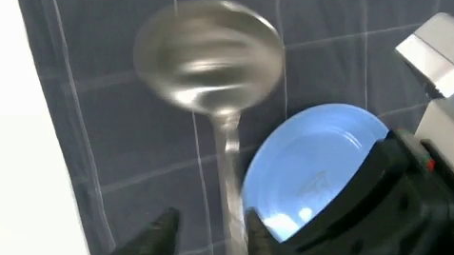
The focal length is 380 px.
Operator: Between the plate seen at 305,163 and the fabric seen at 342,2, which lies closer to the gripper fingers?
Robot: plate
